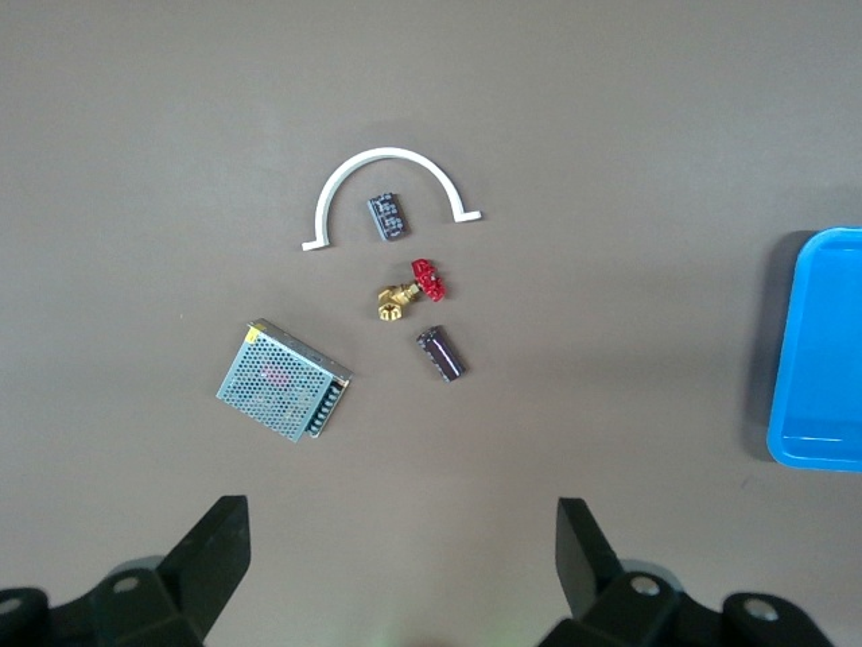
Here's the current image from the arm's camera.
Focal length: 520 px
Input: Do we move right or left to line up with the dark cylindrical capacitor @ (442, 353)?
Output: Right.
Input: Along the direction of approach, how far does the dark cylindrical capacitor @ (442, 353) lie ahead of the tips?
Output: Approximately 431 mm.
